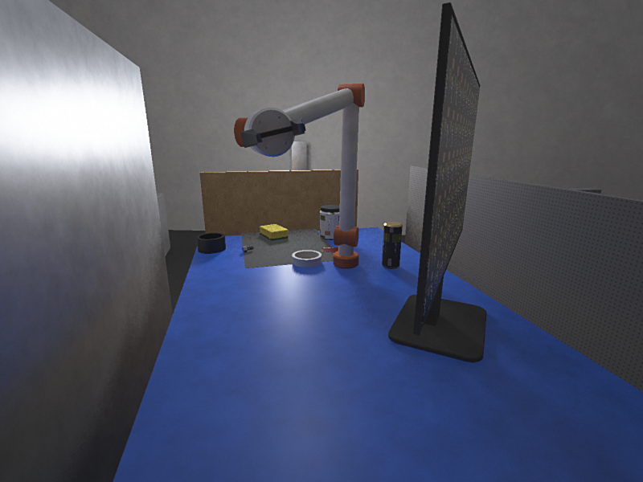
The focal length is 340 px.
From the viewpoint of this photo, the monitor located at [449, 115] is 41.0 cm away.
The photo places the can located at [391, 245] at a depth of 99.5 cm.
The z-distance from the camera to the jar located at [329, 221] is 128.4 cm.
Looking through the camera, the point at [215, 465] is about 40.6 cm away.
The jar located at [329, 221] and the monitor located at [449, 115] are 88.7 cm apart.
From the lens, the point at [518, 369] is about 57.5 cm away.
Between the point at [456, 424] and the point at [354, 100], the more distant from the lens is the point at [354, 100].
